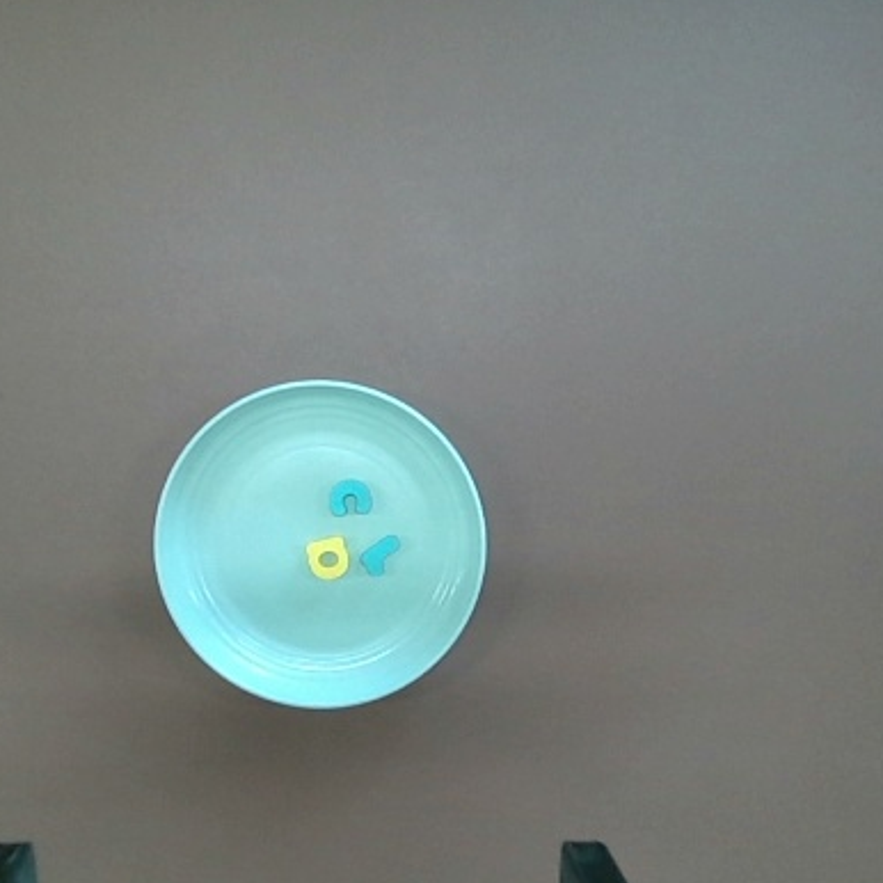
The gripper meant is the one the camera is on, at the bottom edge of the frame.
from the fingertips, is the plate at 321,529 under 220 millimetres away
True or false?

false

